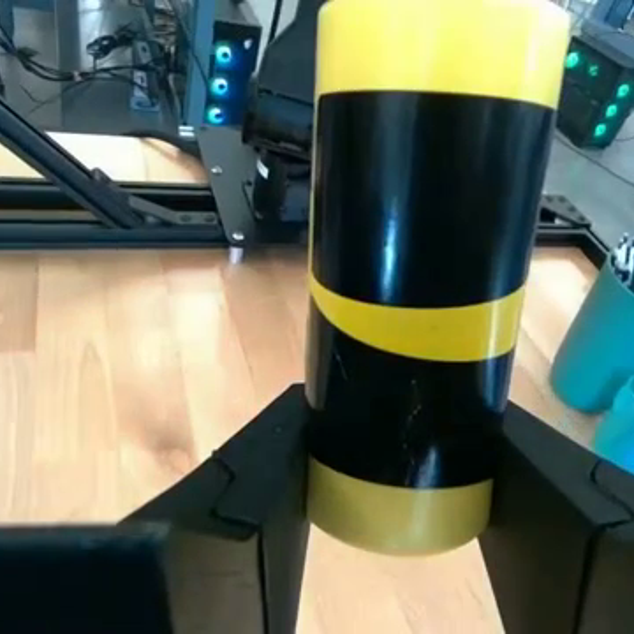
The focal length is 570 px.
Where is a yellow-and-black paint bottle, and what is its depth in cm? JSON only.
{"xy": [420, 265], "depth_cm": 7.5}
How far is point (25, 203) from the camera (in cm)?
47.2
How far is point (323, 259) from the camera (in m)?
0.082
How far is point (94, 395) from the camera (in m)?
0.369
